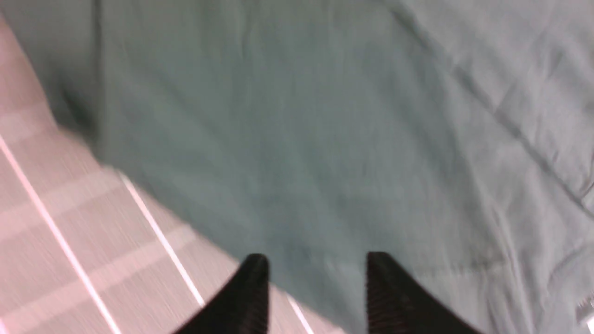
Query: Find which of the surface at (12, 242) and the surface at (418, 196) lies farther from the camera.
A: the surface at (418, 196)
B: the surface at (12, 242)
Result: A
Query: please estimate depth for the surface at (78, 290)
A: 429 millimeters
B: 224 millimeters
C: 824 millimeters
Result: B
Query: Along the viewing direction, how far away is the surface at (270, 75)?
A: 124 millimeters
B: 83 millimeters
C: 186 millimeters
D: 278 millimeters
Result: D
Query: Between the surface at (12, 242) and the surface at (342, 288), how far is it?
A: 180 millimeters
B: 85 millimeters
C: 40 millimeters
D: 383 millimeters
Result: A
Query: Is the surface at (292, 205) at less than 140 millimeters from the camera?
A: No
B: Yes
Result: A
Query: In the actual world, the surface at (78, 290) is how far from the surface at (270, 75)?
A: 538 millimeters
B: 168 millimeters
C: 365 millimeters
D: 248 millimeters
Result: B
